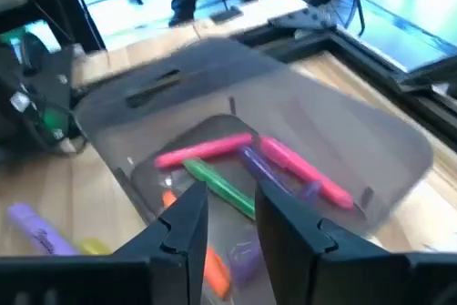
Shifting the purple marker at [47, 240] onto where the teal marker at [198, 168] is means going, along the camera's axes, 11.2 cm right, 5.1 cm up and 2.8 cm forward.
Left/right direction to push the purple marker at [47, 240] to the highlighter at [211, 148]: right.
